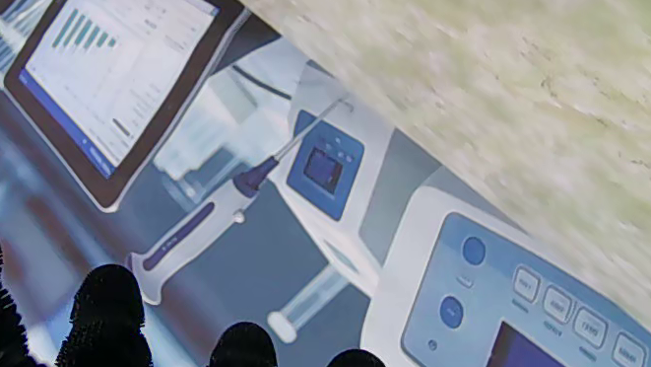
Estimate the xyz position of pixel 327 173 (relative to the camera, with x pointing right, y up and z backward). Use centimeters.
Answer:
(-0.1, 1.4, -71.9)

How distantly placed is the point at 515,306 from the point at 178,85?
548 mm

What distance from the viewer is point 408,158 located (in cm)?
71.0

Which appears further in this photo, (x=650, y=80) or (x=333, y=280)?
(x=333, y=280)

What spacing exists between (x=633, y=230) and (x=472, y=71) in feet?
0.507

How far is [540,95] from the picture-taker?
35.5 cm

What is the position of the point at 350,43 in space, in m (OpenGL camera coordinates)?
(0.021, 0.137, -0.546)

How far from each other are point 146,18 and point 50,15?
0.217 meters

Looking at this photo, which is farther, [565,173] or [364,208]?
[364,208]

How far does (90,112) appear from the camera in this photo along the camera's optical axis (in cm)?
83.1

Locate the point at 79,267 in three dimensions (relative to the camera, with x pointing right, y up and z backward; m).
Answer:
(-0.355, -0.122, -0.728)

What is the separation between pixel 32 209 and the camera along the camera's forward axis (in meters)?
0.779

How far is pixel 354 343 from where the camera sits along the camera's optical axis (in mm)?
629

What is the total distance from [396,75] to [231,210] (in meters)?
0.308

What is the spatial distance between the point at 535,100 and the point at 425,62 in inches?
4.10

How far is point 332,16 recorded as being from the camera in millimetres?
520

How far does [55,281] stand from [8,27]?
54.1 cm

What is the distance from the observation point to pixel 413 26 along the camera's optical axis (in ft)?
1.336

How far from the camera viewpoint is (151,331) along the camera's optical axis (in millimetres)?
678

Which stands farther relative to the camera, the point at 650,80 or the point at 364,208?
the point at 364,208

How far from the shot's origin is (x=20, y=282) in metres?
0.733

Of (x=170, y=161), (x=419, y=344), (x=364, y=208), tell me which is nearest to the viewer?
(x=419, y=344)

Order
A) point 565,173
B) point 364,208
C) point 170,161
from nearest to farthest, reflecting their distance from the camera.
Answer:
point 565,173, point 364,208, point 170,161
